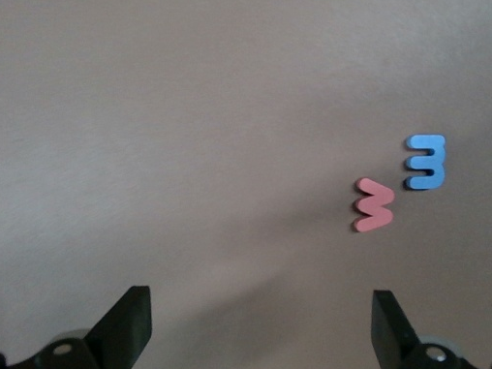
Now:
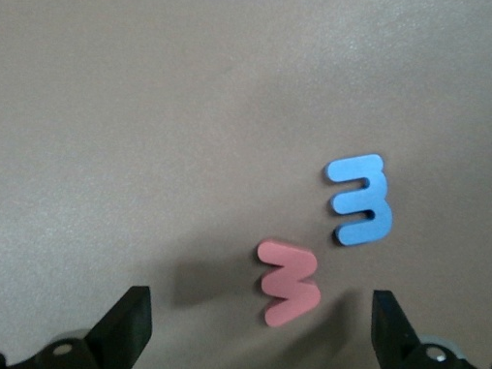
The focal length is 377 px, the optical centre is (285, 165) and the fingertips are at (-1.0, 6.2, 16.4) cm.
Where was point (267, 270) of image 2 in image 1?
[361, 196]
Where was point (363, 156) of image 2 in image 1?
[432, 135]
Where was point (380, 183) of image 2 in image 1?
[441, 153]
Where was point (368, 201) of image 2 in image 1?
[431, 164]
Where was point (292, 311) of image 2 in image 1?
[375, 223]
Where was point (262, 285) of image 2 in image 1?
[358, 205]
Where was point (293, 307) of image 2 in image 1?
[376, 221]
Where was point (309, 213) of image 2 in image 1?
[392, 166]
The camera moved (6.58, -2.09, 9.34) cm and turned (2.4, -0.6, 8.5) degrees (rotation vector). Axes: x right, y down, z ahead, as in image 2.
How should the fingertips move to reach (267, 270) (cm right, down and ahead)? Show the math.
Match in image 1: (361, 196)
Lens distortion: small
Corrected for the turn = (361, 196) rotated by (-2.4, 0.6, -8.5) degrees = (370, 200)
Disparity in x = 370 - 267 = 103 px
Pixels from centre = 370 - 285 = 85 px
Depth = (focal length * move right - pixels from centre * move ahead) / disparity = (377 * 6.58 - 85 * 9.34) / 103 = (2480.66 - 793.9) / 103 = 1686.76 / 103 = 16.4 cm
Right of the camera = (x - centre x) * depth / focal length = (267 - 285) * 16.4 / 377 = -0.8 cm
Down from the camera = (y - centre y) * depth / focal length = (270 - 165) * 16.4 / 377 = 4.6 cm
From the fingertips = (right, down, depth) - fingertips = (-0.8, 4.6, 16.4) - (-1.0, 6.2, 16.4) = (0.2, -1.6, 0.0) cm
Is that point where the fingertips would close? maybe
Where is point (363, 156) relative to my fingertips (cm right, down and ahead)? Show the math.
Match in image 1: (432, 135)
Lens distortion: small
Corrected for the turn = (432, 135) rotated by (-2.4, 0.6, -8.5) degrees = (431, 129)
Disparity in x = 431 - 363 = 68 px
Pixels from centre = 431 - 285 = 146 px
Depth = (focal length * move right - pixels from centre * move ahead) / disparity = (377 * 6.58 - 146 * 9.34) / 68 = (2480.66 - 1363.64) / 68 = 1117.02 / 68 = 16.4 cm
Right of the camera = (x - centre x) * depth / focal length = (363 - 285) * 16.4 / 377 = 3.4 cm
Down from the camera = (y - centre y) * depth / focal length = (156 - 165) * 16.4 / 377 = -0.4 cm
From the fingertips = (right, down, depth) - fingertips = (3.4, -0.4, 16.4) - (-1.0, 6.2, 16.4) = (4.4, -6.6, 0.0) cm
Is that point where the fingertips would close? no
